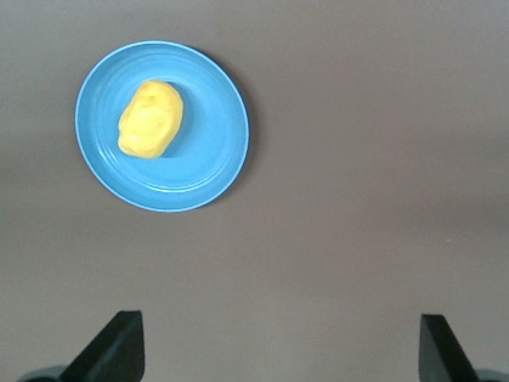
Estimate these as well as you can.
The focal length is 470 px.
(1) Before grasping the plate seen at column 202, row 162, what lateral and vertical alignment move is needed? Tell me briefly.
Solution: Adjust 12.2 cm to the left and 0.3 cm up.
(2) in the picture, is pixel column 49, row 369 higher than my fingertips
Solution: No.
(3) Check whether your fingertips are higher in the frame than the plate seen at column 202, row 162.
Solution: No.
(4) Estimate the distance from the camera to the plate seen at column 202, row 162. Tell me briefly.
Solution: Somewhere near 55.6 cm.
